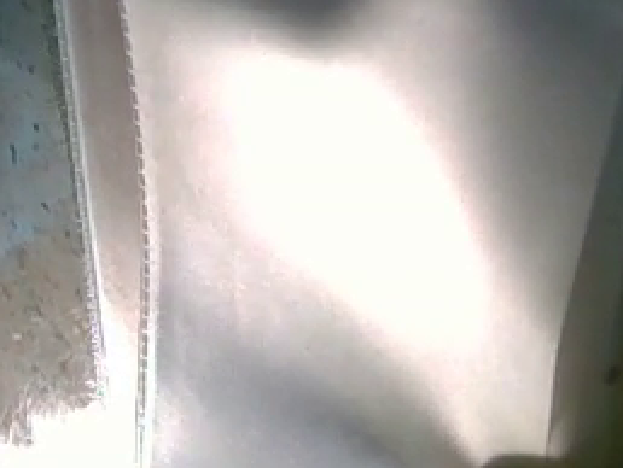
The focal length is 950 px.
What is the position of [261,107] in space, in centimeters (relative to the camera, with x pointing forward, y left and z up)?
(9.8, 0.5, 1.3)

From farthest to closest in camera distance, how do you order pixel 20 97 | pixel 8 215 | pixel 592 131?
1. pixel 8 215
2. pixel 20 97
3. pixel 592 131

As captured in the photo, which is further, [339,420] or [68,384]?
[68,384]

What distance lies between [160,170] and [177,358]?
29 mm

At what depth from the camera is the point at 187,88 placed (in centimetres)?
10.8

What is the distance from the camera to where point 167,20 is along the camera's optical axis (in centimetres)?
10.6

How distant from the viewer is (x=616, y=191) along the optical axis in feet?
0.225

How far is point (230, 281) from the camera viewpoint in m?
0.116

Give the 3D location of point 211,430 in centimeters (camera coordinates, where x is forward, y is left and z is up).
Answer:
(13.3, 1.4, -2.7)

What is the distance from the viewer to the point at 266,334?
0.113 metres

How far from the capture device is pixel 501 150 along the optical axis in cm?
7.4

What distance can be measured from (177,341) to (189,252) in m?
0.018

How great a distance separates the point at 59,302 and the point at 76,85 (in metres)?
0.056

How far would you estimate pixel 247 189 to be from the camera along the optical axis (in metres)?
0.105

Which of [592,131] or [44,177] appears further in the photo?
[44,177]

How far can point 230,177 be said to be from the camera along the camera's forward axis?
0.107m

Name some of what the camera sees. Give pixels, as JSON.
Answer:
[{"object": "lifted clear sleeve", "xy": [351, 240]}]
